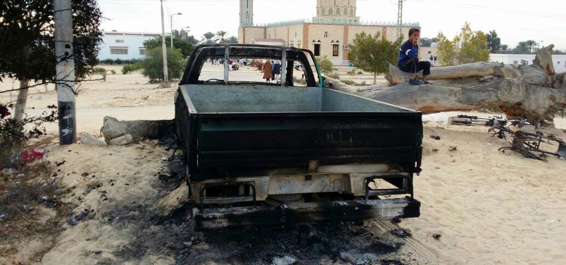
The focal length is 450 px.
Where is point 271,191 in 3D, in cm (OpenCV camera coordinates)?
(-10, 51, 390)

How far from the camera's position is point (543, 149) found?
966 centimetres

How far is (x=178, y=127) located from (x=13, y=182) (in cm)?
229

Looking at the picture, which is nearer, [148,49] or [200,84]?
[200,84]

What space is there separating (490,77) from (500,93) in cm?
59

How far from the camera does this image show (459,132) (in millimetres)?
10586

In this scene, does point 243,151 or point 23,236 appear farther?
point 23,236

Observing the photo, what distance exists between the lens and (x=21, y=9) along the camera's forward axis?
5.53 meters

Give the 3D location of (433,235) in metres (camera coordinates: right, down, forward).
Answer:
(1.59, 1.09, 4.78)

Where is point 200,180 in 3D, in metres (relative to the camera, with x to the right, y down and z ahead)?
(-0.66, 0.39, 3.63)

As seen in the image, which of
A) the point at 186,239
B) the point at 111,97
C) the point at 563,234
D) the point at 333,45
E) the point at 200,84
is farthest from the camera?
the point at 333,45

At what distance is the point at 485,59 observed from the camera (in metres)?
30.7

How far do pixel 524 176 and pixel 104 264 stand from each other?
663cm

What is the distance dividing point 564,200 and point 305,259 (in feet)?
14.6

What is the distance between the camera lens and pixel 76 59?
7906 mm

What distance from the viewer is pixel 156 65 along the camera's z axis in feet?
104

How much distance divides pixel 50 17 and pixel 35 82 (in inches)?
92.0

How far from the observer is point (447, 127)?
11562 millimetres

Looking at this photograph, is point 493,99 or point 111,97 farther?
point 111,97

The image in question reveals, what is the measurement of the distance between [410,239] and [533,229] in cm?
169

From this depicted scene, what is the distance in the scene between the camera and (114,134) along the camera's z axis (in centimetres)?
825

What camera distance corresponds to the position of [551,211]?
586 centimetres

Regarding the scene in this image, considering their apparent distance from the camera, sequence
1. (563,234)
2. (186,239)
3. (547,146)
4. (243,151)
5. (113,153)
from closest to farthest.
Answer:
1. (243,151)
2. (186,239)
3. (563,234)
4. (113,153)
5. (547,146)
